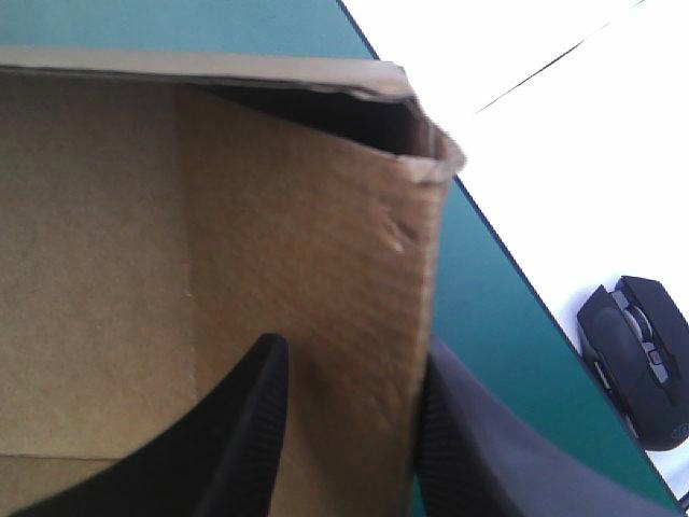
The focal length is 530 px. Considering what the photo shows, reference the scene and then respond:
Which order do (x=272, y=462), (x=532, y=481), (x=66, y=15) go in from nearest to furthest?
(x=532, y=481) → (x=272, y=462) → (x=66, y=15)

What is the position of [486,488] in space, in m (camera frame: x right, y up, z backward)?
(0.018, -0.031, -0.066)

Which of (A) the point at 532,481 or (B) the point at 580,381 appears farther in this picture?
(B) the point at 580,381

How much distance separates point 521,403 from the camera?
26.7cm

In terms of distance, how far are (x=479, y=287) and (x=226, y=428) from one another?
0.661 ft

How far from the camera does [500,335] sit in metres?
0.265

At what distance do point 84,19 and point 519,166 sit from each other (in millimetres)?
235

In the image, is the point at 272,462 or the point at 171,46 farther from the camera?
the point at 171,46

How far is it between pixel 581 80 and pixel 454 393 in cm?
26.8

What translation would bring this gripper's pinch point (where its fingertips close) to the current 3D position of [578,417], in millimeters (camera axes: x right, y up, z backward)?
(117, -61, -148)

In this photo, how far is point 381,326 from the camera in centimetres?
10.4

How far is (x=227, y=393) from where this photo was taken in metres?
0.090

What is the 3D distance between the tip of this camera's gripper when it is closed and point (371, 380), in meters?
0.014

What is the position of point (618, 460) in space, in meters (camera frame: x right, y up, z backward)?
(0.140, -0.116, -0.273)

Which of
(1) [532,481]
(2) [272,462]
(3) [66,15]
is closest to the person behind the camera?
(1) [532,481]

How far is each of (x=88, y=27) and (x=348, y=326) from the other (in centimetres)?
21.4

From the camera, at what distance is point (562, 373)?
26.9cm

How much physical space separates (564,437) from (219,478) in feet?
0.821

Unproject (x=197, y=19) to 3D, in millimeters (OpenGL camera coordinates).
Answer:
(-68, 100, -251)

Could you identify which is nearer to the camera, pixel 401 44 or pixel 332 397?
pixel 332 397

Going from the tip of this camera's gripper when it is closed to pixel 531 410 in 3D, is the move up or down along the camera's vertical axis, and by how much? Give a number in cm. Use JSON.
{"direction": "down", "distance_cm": 5.7}

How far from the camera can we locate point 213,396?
0.089m

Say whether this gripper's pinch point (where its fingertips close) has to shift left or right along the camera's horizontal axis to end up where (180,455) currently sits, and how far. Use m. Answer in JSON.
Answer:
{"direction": "left", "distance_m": 0.023}

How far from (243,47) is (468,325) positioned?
0.172 m

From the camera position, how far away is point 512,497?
0.063 meters

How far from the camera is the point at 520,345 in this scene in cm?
26.6

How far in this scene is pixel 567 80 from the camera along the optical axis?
30.4 cm
